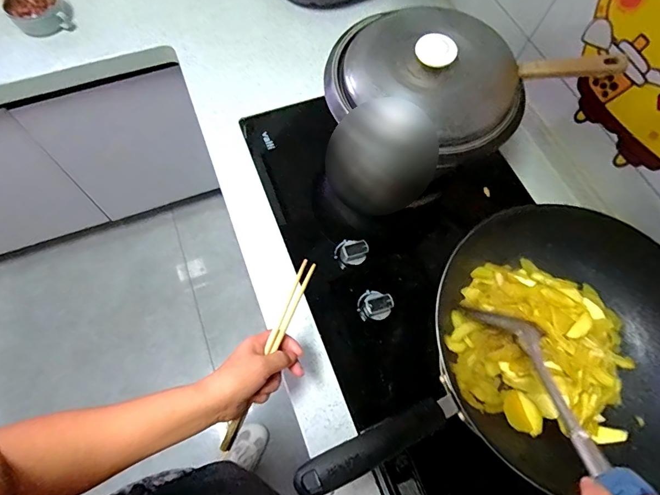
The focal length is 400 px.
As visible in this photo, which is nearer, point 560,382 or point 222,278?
point 560,382

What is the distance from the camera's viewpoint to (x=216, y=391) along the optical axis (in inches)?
16.88

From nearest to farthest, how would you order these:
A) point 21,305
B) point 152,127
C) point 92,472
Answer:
point 92,472
point 152,127
point 21,305

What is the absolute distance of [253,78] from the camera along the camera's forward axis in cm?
81.7

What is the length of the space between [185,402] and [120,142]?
3.144ft

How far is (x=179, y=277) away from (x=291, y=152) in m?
0.914

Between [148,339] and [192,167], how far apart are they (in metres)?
0.615

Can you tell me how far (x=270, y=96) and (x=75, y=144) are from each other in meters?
0.625

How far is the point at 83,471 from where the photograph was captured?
0.366 meters

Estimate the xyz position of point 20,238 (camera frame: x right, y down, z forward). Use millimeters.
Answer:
(-1017, -29, 1240)

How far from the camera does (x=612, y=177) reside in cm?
69.9

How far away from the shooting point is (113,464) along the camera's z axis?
1.257ft

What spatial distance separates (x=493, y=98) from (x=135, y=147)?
3.343ft

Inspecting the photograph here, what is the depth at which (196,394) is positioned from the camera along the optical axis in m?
0.422

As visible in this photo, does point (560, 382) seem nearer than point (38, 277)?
Yes

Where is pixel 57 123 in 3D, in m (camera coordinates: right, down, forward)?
(-0.681, -0.310, 0.934)

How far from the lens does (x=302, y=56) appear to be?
841 mm

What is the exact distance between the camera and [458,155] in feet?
1.783

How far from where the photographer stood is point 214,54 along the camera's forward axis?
2.775 feet

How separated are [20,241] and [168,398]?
1213 mm

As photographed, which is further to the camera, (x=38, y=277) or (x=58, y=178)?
(x=38, y=277)

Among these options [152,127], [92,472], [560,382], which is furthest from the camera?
[152,127]

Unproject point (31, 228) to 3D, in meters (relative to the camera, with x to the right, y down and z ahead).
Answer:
(-0.977, -0.062, 1.235)
